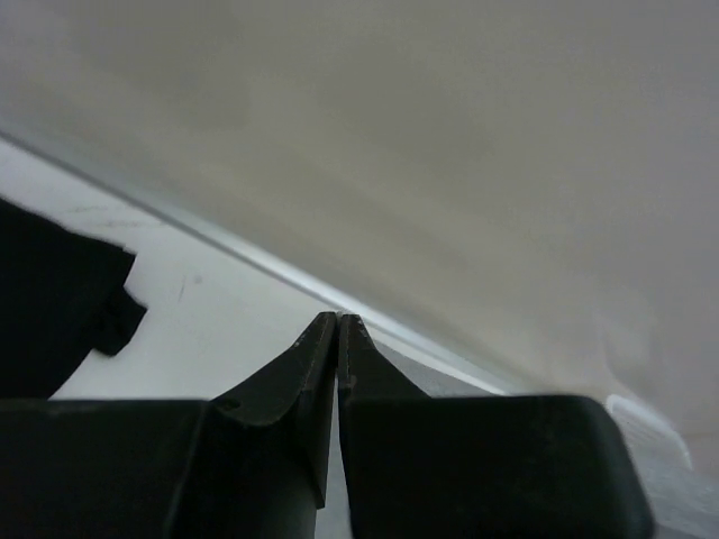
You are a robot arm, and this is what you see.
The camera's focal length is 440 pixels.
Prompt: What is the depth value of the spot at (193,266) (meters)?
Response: 0.473

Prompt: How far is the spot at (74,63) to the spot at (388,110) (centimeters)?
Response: 26.6

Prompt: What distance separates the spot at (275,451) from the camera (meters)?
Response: 0.048

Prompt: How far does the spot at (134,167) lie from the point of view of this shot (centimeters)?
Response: 45.4

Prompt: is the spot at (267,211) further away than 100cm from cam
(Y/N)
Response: N

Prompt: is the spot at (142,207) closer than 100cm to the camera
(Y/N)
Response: Y

